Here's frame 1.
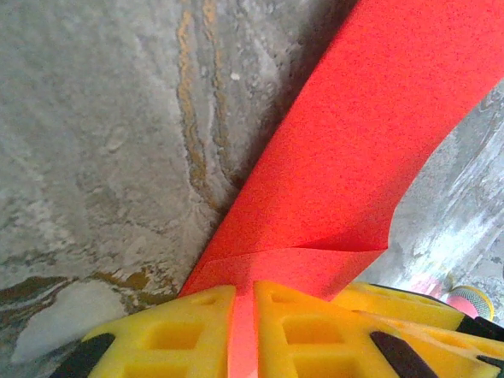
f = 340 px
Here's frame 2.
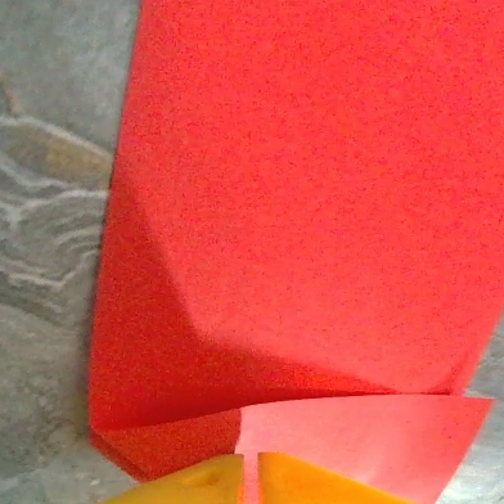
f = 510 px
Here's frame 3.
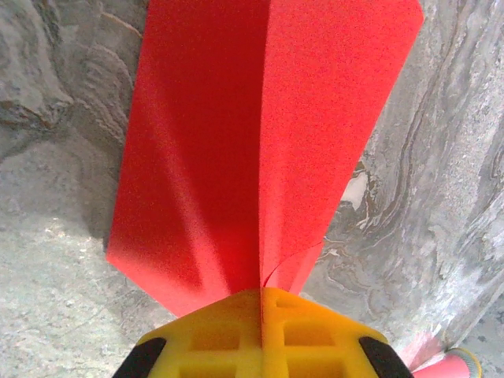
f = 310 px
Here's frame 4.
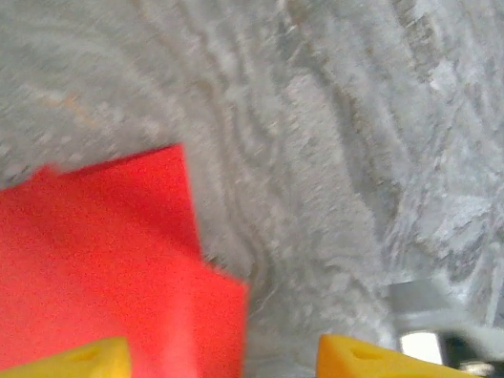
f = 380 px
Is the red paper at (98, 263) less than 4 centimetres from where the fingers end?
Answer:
No.
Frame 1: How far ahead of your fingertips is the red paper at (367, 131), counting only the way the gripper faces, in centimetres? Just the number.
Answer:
1.9
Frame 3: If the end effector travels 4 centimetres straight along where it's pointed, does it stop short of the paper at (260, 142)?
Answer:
No.
